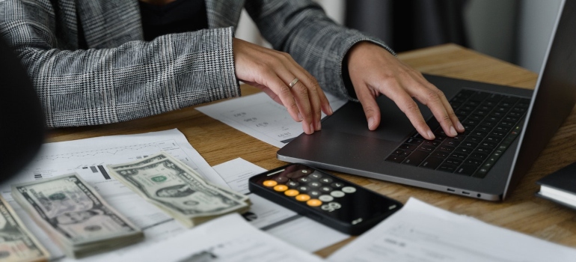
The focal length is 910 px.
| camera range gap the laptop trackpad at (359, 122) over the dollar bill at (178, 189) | 18.0cm |
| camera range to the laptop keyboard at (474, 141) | 95.5cm |
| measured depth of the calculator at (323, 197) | 84.0cm |
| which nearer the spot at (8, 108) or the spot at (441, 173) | The spot at (8, 108) |
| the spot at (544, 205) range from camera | 85.3cm |
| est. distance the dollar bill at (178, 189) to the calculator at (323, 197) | 13.6cm |
